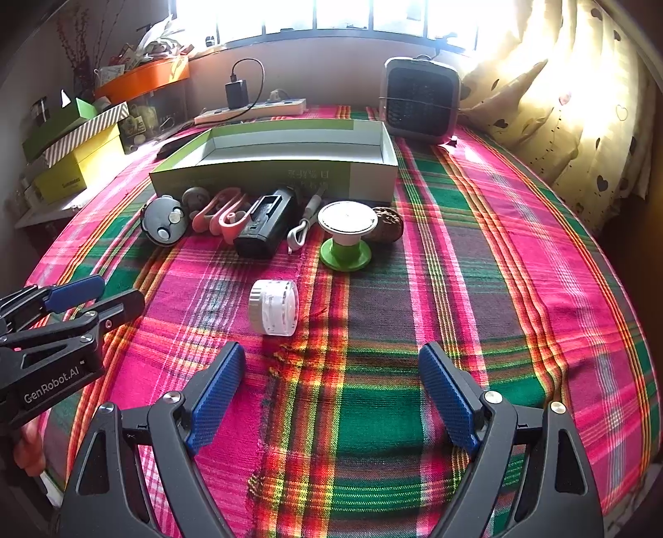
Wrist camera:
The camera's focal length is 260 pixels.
I need to know which is nearer the camera, pixel (117, 254) or pixel (486, 407). Reply in plain English.
It's pixel (486, 407).
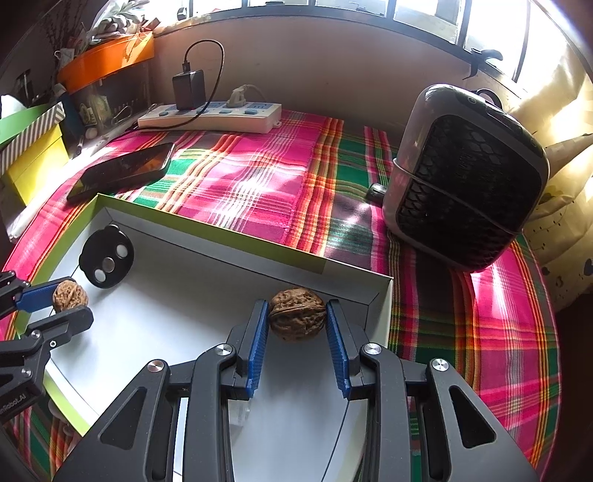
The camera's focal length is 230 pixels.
I need to know which is nearer the camera, pixel (476, 223) or pixel (390, 247). Reply in plain English.
It's pixel (476, 223).
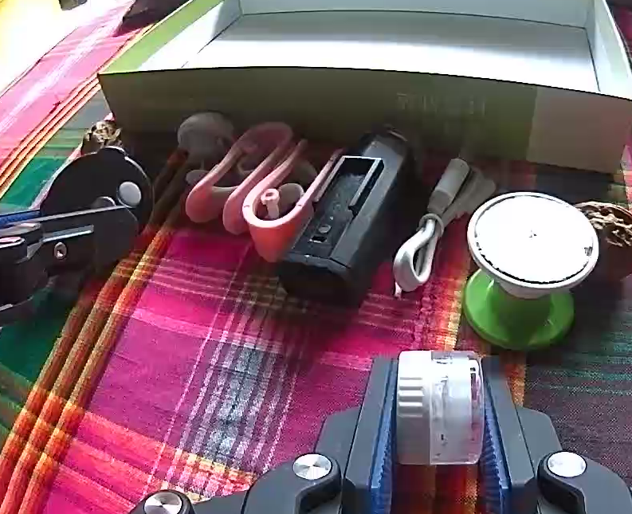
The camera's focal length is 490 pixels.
I need to know which is nearer the camera, pixel (157, 180) or pixel (299, 170). Reply in plain English.
It's pixel (299, 170).
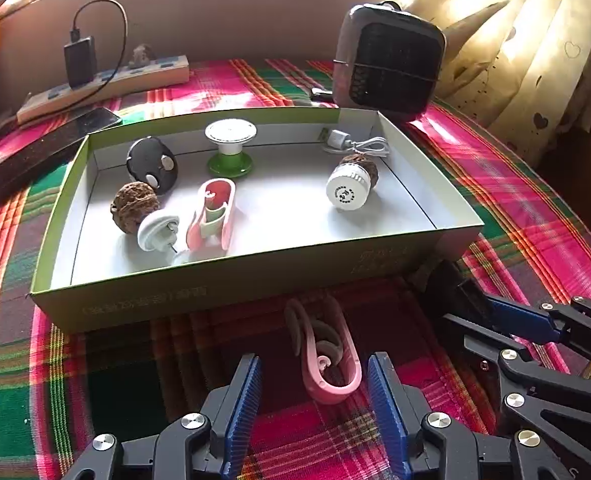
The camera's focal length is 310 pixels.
I need to know which is nearer the camera, pixel (165, 99) or pixel (479, 328). Reply in plain English.
It's pixel (479, 328).
